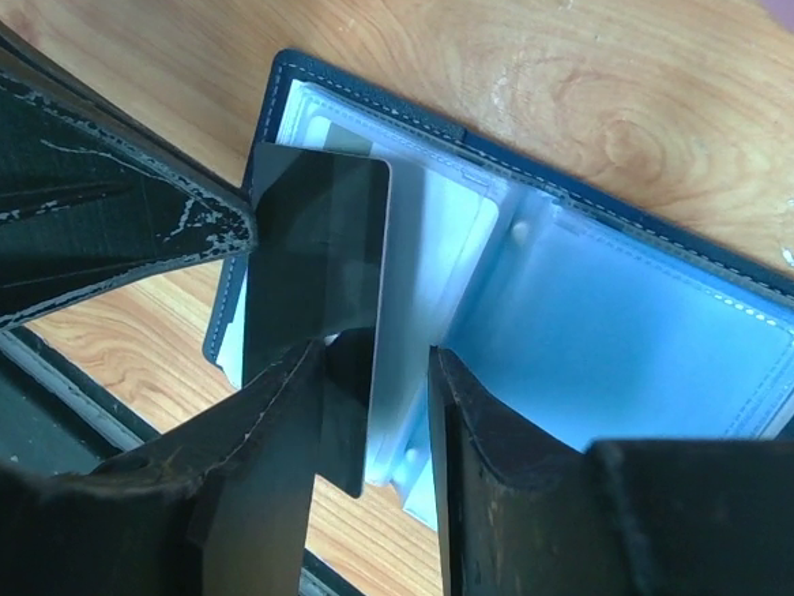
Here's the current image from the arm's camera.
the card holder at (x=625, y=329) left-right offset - right: 57 millimetres
